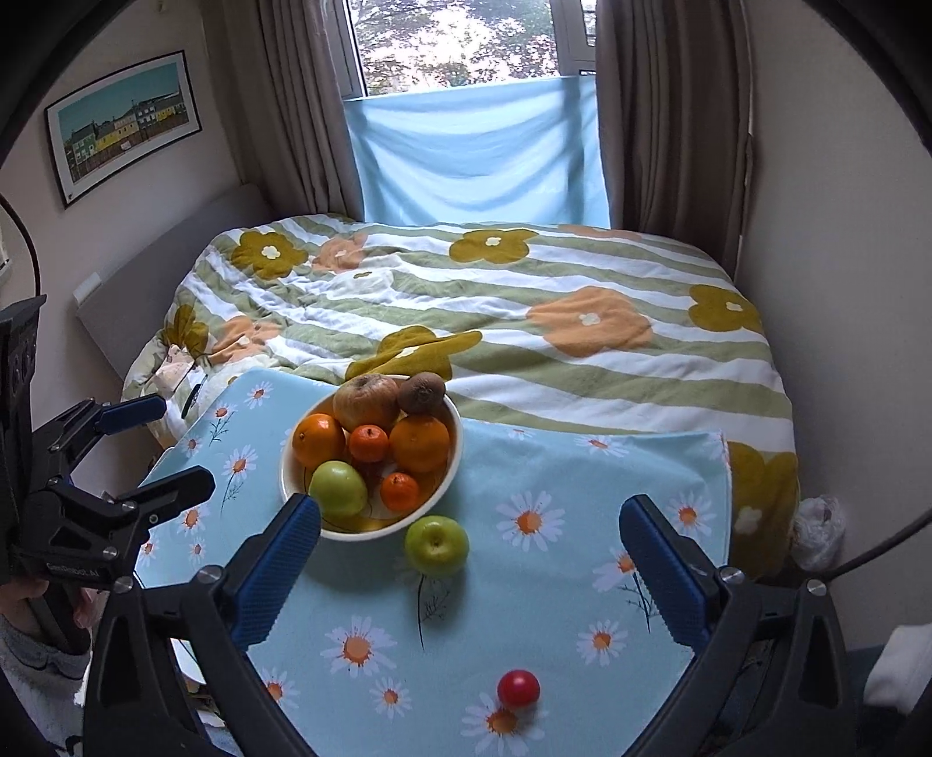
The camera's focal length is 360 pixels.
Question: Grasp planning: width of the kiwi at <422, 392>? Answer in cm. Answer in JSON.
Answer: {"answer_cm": 4.5}

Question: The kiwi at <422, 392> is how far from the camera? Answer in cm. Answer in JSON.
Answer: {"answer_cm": 32.7}

